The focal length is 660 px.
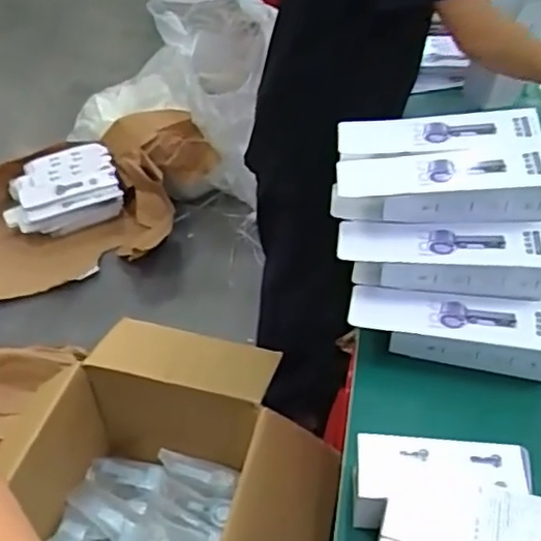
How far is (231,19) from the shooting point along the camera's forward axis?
2351mm

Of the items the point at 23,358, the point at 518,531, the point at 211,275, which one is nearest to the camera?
the point at 518,531

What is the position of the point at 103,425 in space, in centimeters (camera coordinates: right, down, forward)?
(-37.3, 34.8, 146.8)

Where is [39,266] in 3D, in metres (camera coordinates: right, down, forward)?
(-0.757, -0.014, 2.147)

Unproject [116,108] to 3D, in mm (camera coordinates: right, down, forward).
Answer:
(-593, -625, 2530)

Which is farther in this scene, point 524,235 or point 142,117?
point 142,117

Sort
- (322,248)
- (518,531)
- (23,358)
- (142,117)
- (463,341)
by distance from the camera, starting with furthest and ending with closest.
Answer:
(142,117)
(23,358)
(322,248)
(463,341)
(518,531)

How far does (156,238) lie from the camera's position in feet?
7.094

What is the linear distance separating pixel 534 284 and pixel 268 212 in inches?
23.91

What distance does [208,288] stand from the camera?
2.032 metres

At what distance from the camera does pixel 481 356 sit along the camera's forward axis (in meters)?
0.813

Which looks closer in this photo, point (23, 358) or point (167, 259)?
point (23, 358)

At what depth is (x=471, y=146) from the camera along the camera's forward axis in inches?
32.98

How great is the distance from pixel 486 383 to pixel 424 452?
19.2 cm

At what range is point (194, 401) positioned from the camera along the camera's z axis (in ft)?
4.423

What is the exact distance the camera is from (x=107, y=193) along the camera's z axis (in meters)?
2.213

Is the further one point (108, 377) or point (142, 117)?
point (142, 117)

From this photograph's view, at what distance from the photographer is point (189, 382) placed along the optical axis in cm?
131.8

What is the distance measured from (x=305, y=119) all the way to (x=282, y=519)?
2.372ft

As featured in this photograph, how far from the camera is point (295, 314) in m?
1.422

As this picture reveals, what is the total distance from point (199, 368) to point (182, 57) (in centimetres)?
120.1

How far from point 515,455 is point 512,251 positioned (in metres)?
0.247

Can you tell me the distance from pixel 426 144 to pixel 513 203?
0.437 ft
